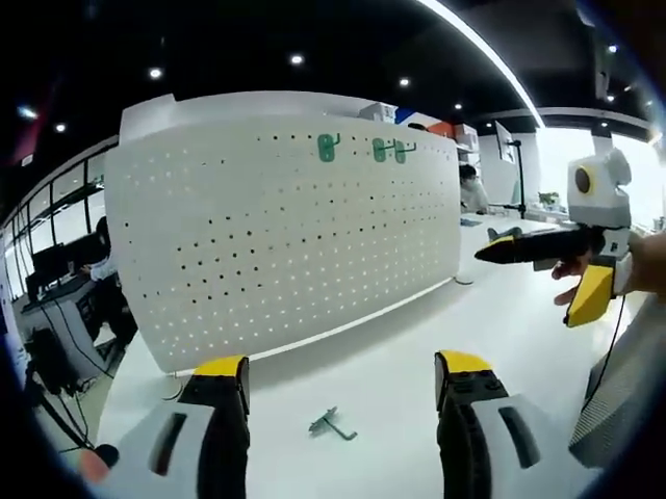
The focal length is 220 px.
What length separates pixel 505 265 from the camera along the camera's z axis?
573 millimetres

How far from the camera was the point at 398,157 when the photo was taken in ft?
1.235

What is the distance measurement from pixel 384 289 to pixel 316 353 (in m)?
0.181

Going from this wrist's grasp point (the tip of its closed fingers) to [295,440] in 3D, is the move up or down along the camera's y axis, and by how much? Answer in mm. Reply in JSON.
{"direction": "down", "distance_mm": 158}

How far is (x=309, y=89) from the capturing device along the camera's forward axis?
244.3 cm

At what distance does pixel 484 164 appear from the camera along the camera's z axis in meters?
4.094

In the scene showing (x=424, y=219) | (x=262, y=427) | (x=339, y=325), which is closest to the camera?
(x=262, y=427)

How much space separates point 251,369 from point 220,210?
0.801 feet

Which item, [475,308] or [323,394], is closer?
[323,394]

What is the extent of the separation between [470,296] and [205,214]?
540 mm

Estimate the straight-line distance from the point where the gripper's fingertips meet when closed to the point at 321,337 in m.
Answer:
0.267

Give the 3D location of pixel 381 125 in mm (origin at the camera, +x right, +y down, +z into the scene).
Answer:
(77, -235, 344)

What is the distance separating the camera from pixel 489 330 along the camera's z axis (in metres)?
0.314

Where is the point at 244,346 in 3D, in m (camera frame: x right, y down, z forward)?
(-0.152, 0.148, 0.308)

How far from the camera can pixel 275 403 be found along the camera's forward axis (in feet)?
0.760

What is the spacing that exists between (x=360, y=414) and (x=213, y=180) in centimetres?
34.7

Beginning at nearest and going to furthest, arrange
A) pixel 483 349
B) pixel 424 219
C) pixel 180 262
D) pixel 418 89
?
pixel 180 262 → pixel 483 349 → pixel 424 219 → pixel 418 89

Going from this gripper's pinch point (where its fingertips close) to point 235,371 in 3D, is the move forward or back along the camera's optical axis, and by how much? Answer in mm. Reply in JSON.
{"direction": "back", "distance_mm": 42}

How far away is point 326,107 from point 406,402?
332.0cm

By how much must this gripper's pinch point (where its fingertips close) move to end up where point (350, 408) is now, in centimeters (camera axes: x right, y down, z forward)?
(1.7, 13.9, 9.9)

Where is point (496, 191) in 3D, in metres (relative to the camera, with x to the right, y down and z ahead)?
(3.659, -1.454, 3.970)

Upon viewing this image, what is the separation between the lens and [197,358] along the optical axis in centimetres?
27.1

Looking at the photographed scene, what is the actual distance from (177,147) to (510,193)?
5.547 m

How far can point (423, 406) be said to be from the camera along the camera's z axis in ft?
0.673

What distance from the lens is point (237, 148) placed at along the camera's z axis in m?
0.248

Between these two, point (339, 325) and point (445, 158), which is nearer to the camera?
point (339, 325)

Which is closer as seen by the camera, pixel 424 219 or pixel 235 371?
pixel 235 371
